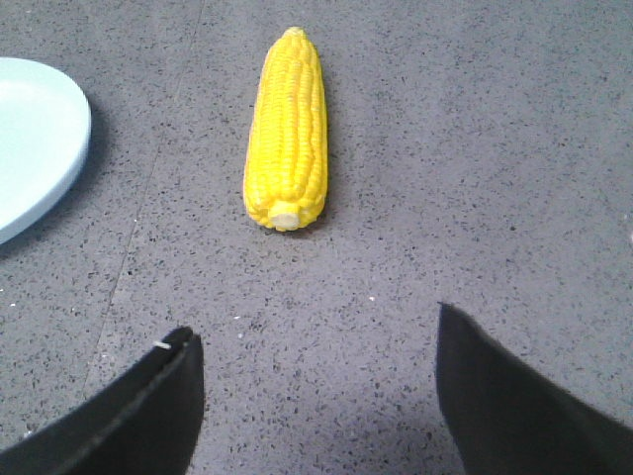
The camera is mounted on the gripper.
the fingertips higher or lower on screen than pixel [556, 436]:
Higher.
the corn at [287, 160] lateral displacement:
Left by 19 millimeters.
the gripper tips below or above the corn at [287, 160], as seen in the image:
Below.
